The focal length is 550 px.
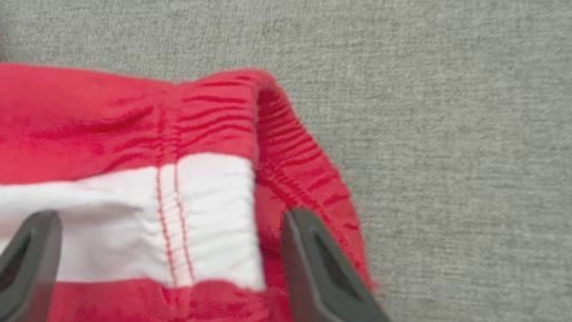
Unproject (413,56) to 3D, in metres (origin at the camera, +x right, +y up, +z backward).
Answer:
(0.033, 0.028, -0.156)

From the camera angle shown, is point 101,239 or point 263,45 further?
point 263,45

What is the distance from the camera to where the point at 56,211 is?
0.306ft

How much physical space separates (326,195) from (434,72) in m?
0.053

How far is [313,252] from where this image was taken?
9.2cm

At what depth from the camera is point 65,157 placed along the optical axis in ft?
0.319

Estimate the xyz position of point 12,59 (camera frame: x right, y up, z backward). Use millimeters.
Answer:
(-97, 37, -179)

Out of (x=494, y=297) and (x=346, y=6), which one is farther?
(x=346, y=6)

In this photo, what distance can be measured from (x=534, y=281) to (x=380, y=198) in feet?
0.115

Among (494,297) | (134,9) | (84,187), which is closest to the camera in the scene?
(84,187)

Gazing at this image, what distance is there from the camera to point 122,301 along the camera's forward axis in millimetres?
95

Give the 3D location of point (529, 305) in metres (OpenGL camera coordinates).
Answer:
(0.049, -0.030, -0.127)

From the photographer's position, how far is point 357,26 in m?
0.163

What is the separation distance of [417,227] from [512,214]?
20mm

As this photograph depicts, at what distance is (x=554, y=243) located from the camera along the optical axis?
131 mm

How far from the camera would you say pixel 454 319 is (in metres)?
0.128

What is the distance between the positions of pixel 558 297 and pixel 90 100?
0.103 m

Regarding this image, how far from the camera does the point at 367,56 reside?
15.8cm

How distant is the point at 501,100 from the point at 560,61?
0.057 ft

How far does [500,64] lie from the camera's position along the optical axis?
0.497 ft

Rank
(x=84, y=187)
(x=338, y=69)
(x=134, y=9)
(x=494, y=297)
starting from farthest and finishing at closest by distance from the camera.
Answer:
(x=134, y=9)
(x=338, y=69)
(x=494, y=297)
(x=84, y=187)

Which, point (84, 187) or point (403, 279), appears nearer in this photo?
point (84, 187)

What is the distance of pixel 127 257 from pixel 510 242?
0.084 metres
